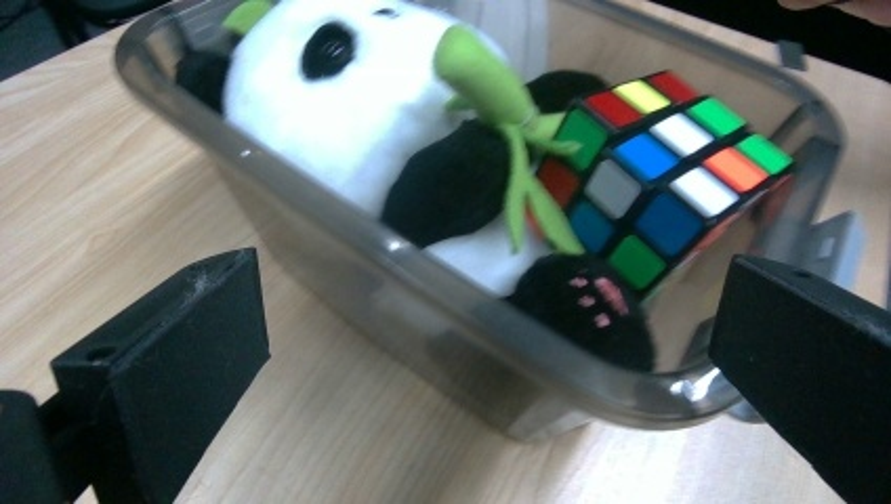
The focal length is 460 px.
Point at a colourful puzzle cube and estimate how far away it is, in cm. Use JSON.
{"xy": [669, 169], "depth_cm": 12.9}
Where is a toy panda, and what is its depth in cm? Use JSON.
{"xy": [354, 76], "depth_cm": 16.1}
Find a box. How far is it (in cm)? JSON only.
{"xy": [433, 341], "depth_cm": 17.0}
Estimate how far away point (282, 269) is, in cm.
26.3
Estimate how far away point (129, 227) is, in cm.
27.4
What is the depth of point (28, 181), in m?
0.29
